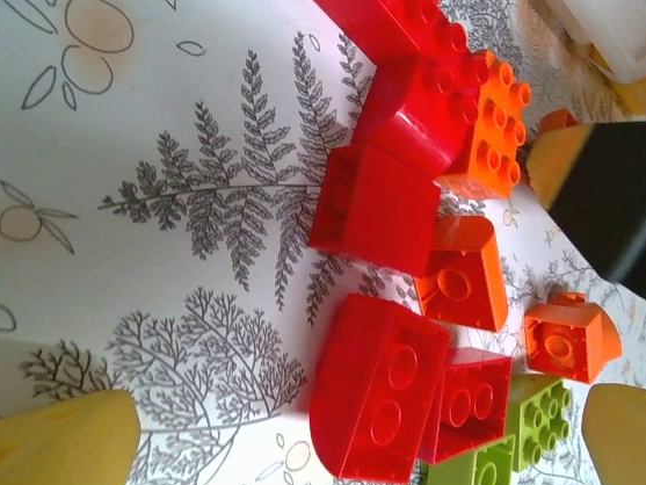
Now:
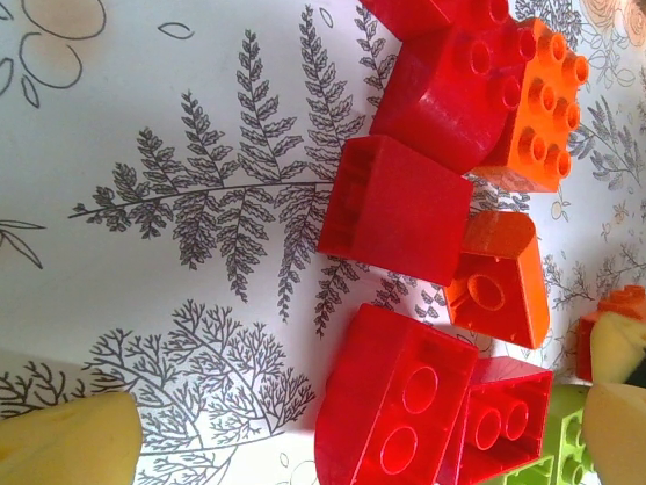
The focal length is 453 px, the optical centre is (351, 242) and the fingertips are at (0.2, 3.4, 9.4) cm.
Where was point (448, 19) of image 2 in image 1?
[418, 46]
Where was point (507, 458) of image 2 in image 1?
[477, 435]
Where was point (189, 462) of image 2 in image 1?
[197, 440]
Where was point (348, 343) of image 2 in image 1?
[335, 331]
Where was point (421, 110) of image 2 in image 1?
[396, 123]
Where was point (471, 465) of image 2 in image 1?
[447, 440]
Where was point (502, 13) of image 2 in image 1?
[461, 43]
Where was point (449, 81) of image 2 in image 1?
[419, 99]
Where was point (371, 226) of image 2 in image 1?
[358, 223]
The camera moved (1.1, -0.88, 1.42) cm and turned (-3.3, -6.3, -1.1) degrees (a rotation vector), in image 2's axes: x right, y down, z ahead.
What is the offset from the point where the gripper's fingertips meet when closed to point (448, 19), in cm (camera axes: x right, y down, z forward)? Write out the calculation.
In image 1: (418, 46)
Lens distortion: small
Corrected for the turn = (418, 46) rotated by (3.3, 6.3, 1.1) degrees = (477, 11)
Disparity in x = 477 - 448 = 29 px
Pixels from centre = 477 - 351 = 126 px
Depth = (focal length * move right - pixels from centre * move ahead) / disparity = (453 * 1.1 - 126 * 1.42) / 29 = (498.3 - 178.92) / 29 = 319.38 / 29 = 11.0 cm
Right of the camera = (x - centre x) * depth / focal length = (448 - 351) * 11.0 / 453 = 2.4 cm
Down from the camera = (y - centre y) * depth / focal length = (19 - 242) * 11.0 / 453 = -5.4 cm
Offset = (right, down, depth) - fingertips = (2.4, -5.4, 11.0) - (0.2, 3.4, 9.4) = (2.2, -8.8, 1.6) cm
Between the fingers? no
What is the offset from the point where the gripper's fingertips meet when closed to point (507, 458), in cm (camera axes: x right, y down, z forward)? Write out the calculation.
In image 1: (477, 435)
Lens distortion: small
Corrected for the turn = (477, 435) rotated by (3.3, 6.3, 1.1) degrees = (525, 414)
Disparity in y = 414 - 458 = -44 px
Pixels from centre = 414 - 242 = 172 px
Depth = (focal length * move down - pixels from centre * move ahead) / disparity = (453 * (-0.88) - 172 * 1.42) / (-44) = (-398.64 - 244.24) / (-44) = -642.88 / (-44) = 14.6 cm
Right of the camera: about 5.1 cm
Down from the camera: about 7.1 cm
Offset = (right, down, depth) - fingertips = (5.1, 7.1, 14.6) - (0.2, 3.4, 9.4) = (4.9, 3.7, 5.2) cm
Between the fingers? no
